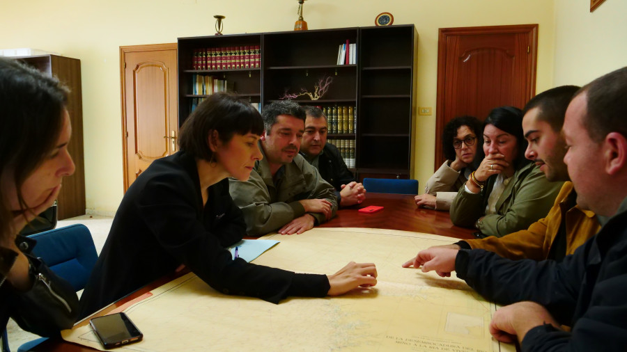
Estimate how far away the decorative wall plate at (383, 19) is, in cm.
467.6
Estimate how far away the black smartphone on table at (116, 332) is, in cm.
91.0
